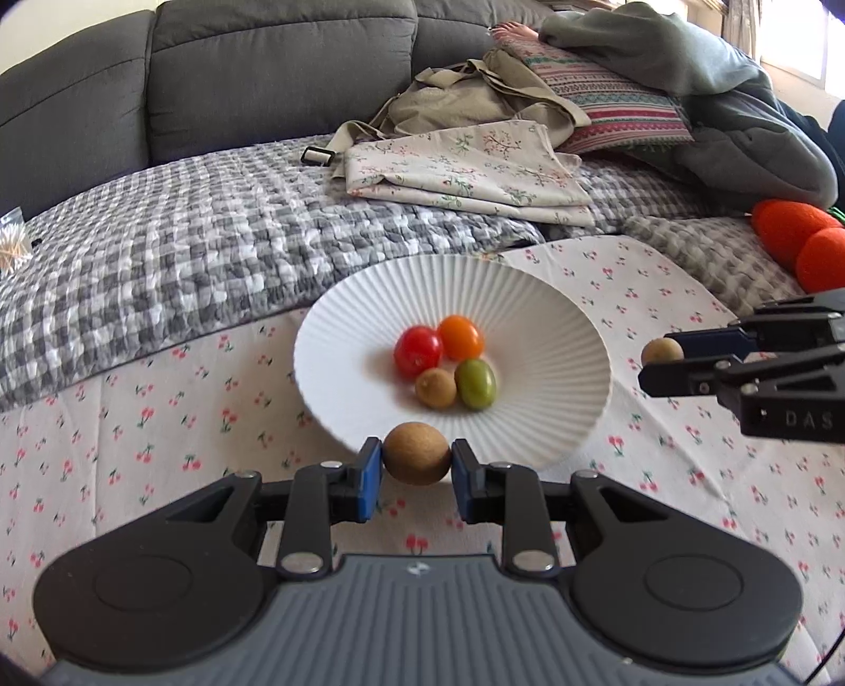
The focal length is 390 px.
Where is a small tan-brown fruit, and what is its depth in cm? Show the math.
Position in the image: (418, 458)
Opposite edges: (416, 422), (416, 485)
Size in the image = 485 - 422 = 63 px
True size ~ 2.3 cm
Distance = focal length * true size / size in the image = 390 * 2.3 / 63 = 14.2 cm
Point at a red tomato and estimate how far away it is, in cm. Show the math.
Position in the image: (418, 351)
Opposite edges: (394, 361), (439, 339)
Size in the image = sqrt((439 - 394)**2 + (361 - 339)**2) = 50 px
True size ~ 3.4 cm
Distance = focal length * true size / size in the image = 390 * 3.4 / 50 = 26.5 cm
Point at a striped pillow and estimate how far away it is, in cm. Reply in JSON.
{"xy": [626, 113], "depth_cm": 50.1}
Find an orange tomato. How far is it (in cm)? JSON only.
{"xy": [462, 339], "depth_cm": 27.8}
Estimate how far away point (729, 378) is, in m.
0.125
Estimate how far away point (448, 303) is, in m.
0.317
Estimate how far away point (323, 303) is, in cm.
28.4
